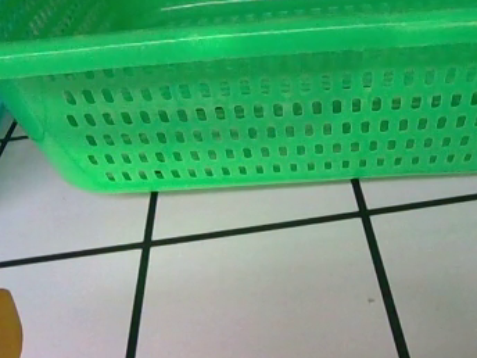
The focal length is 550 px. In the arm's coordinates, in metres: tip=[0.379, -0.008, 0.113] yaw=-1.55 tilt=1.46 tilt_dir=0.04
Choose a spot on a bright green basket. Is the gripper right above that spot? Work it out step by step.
Bright green basket: at (322, 71)
Where the gripper would land: below the image
Gap right in the image ≈ 0.013 m
Gap up in the image ≈ 0.108 m
Image right, in the arm's axes = (cos(yaw), sin(yaw)) = (cos(-1.55), sin(-1.55)) = (0.021, -1.000)
Image up, in the arm's axes = (-sin(yaw), cos(yaw)) = (1.000, 0.021)
Move = gap right × image right + gap up × image up = 0.013 × (0.021, -1.000) + 0.108 × (1.000, 0.021) = (0.108, -0.011) m
Target = tip + move = (0.379, -0.008) + (0.108, -0.011) = (0.487, -0.019) m
Length of the move = √(0.108² + (-0.011)²) = 0.109 m
Lined up (within 0.02 m)? 0.109 ≥ 0.02, so no
